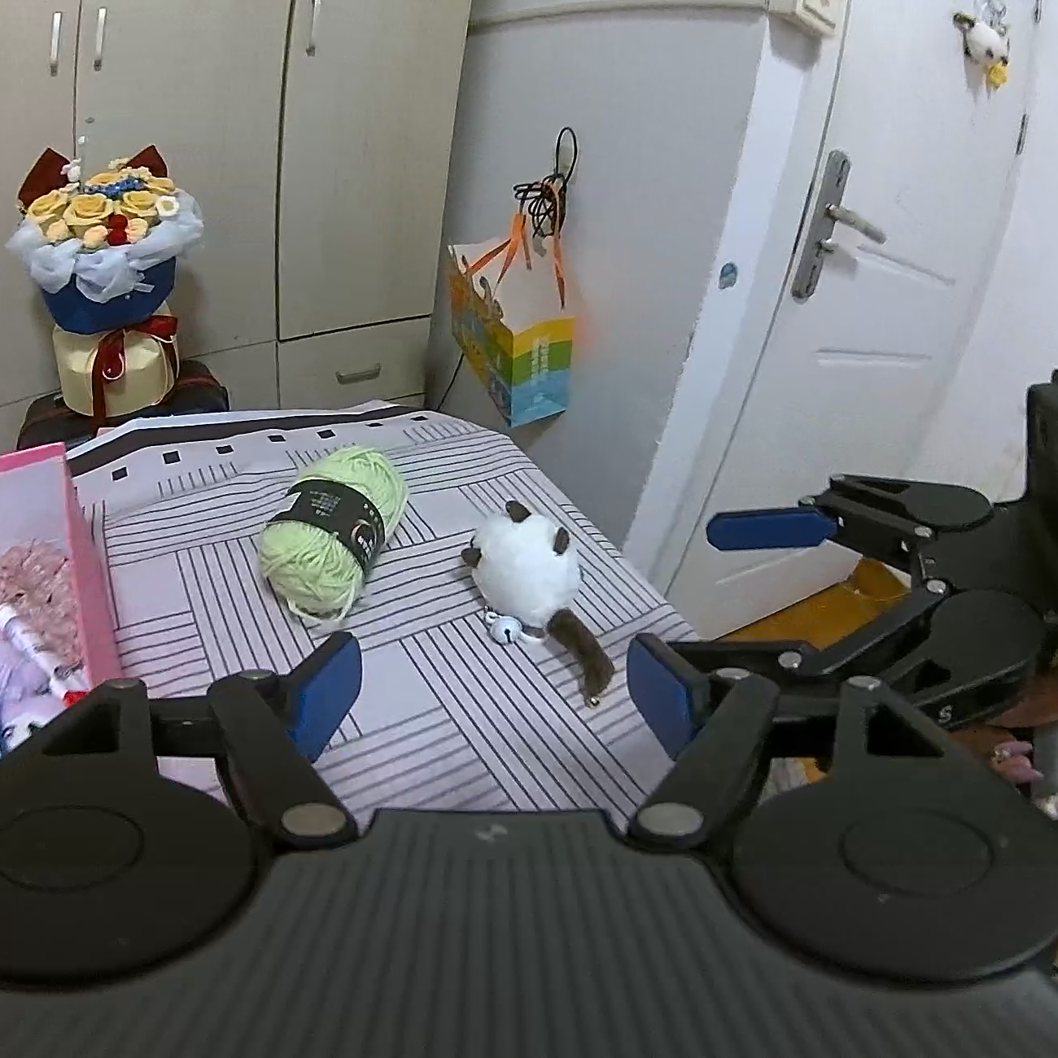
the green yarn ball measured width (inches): 2.7
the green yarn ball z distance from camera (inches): 14.4
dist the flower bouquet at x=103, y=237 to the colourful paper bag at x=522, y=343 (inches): 22.8
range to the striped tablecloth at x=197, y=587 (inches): 15.8
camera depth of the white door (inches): 30.8
